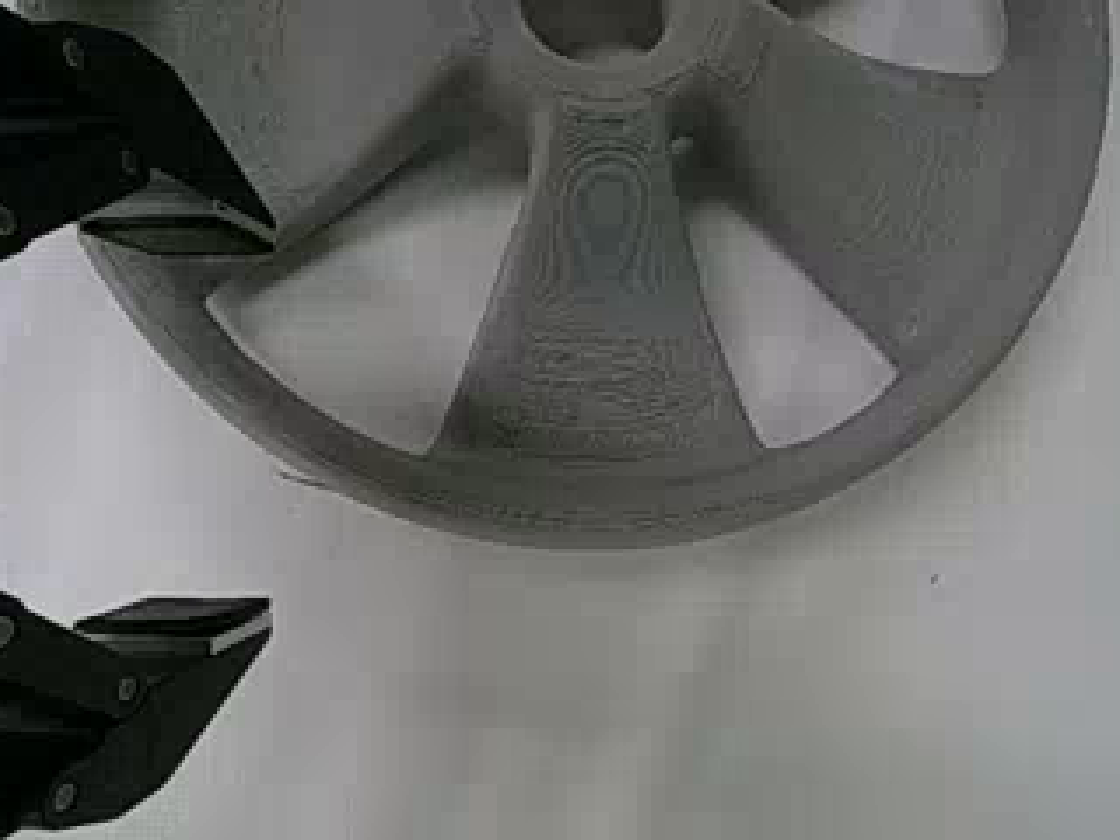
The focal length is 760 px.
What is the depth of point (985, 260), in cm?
21.5
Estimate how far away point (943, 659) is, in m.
0.23
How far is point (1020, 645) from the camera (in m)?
0.24
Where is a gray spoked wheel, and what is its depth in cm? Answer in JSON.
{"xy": [911, 173], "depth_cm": 22.2}
